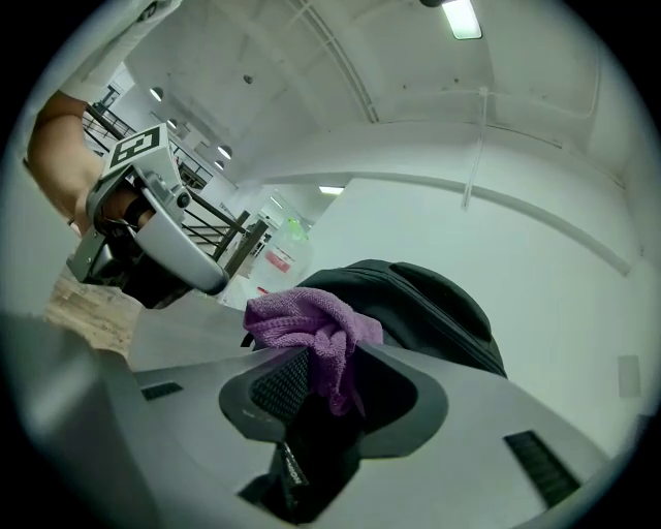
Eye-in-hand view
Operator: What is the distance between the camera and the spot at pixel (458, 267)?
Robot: Roughly 63.8 cm from the viewpoint.
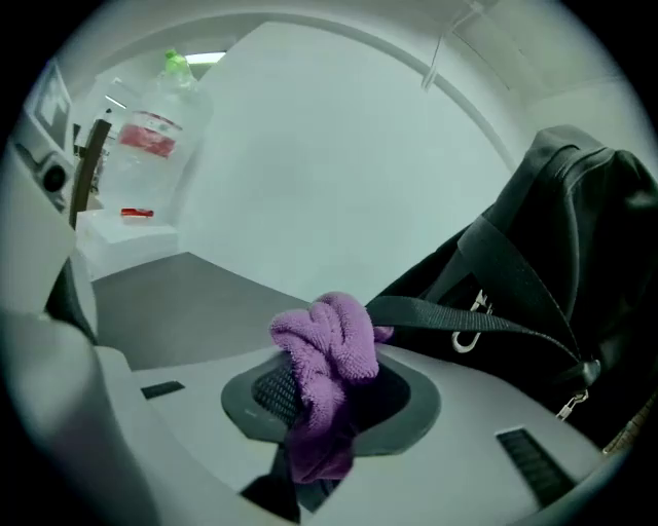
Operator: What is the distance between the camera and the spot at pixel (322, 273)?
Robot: Roughly 59.9 cm from the viewpoint.
